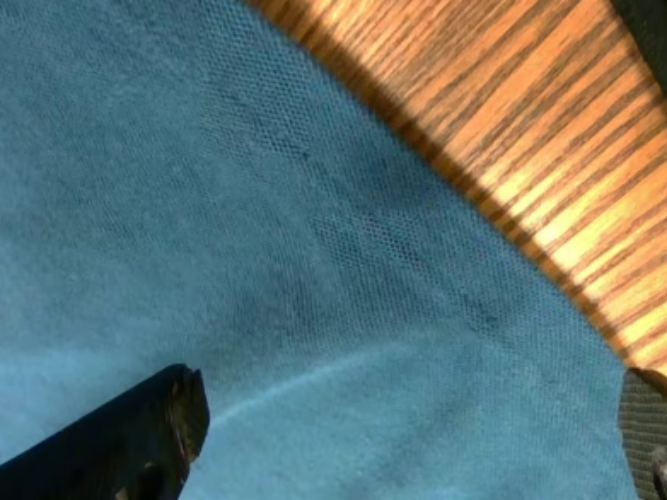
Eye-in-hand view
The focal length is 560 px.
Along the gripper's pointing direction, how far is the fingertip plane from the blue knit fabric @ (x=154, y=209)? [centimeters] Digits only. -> 4.5
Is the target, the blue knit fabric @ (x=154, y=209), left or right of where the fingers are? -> left
